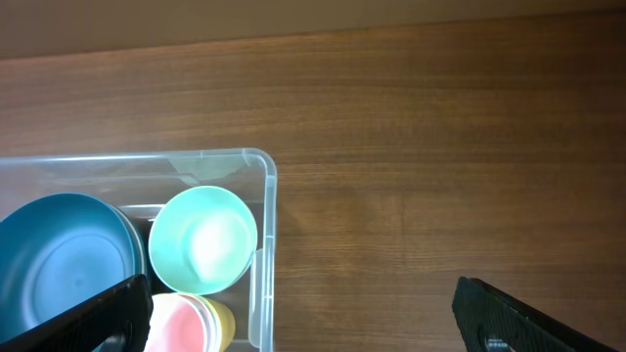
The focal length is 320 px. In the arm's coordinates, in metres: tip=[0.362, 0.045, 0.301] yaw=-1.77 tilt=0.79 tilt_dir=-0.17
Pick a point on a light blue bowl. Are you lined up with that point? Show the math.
Light blue bowl: at (70, 247)
Where the gripper would land if it went straight down: (318, 293)
Gap right in the image ≈ -0.310 m
Gap up in the image ≈ 0.050 m
Image right, in the arm's axes = (cos(yaw), sin(yaw)) = (cos(-1.77), sin(-1.77)) = (-0.198, -0.980)
Image up, in the arm's axes = (-sin(yaw), cos(yaw)) = (0.980, -0.198)
Move = gap right × image right + gap up × image up = -0.310 × (-0.198, -0.980) + 0.050 × (0.980, -0.198) = (0.110, 0.294) m
Goal = tip + move = (0.362, 0.045) + (0.110, 0.294) = (0.472, 0.339) m
Length of the move = √(0.110² + 0.294²) = 0.314 m
Lined up (within 0.02 m)? 0.314 ≥ 0.02, so no
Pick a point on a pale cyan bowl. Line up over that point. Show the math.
Pale cyan bowl: at (202, 233)
Where the gripper would land if it went straight down: (318, 293)
Gap right in the image ≈ -0.146 m
Gap up in the image ≈ 0.070 m
Image right, in the arm's axes = (cos(yaw), sin(yaw)) = (cos(-1.77), sin(-1.77)) = (-0.198, -0.980)
Image up, in the arm's axes = (-sin(yaw), cos(yaw)) = (0.980, -0.198)
Move = gap right × image right + gap up × image up = -0.146 × (-0.198, -0.980) + 0.070 × (0.980, -0.198) = (0.098, 0.129) m
Goal = tip + move = (0.362, 0.045) + (0.098, 0.129) = (0.460, 0.174) m
Length of the move = √(0.098² + 0.129²) = 0.162 m
Lined up before moving (within 0.02 m)? 0.162 ≥ 0.02, so no
